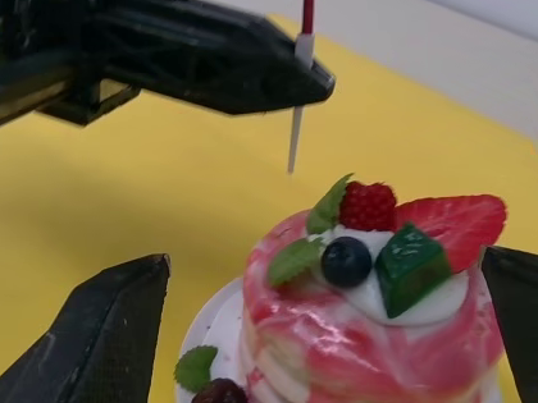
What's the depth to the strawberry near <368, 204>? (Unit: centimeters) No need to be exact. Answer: 15 cm.
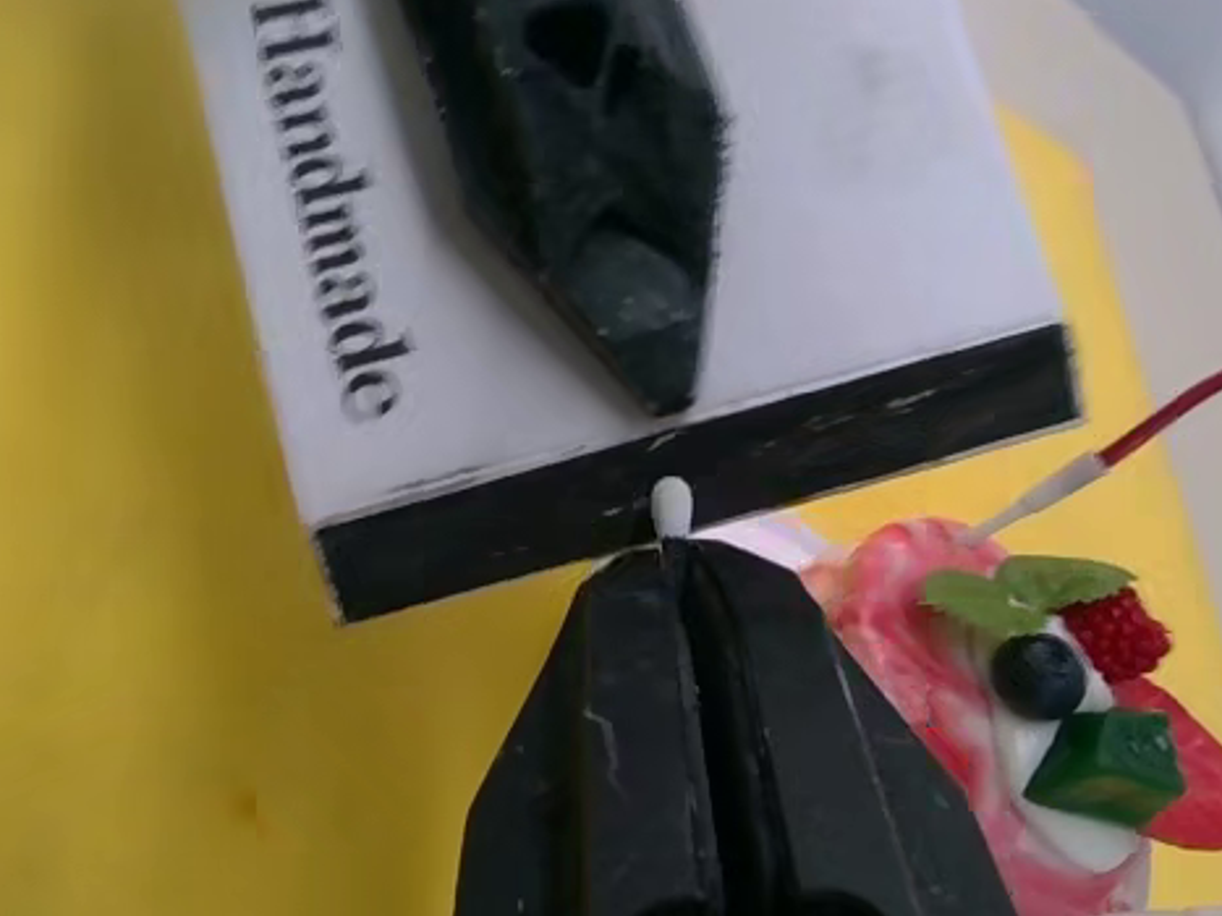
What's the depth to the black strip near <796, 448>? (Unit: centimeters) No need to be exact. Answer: 11 cm.
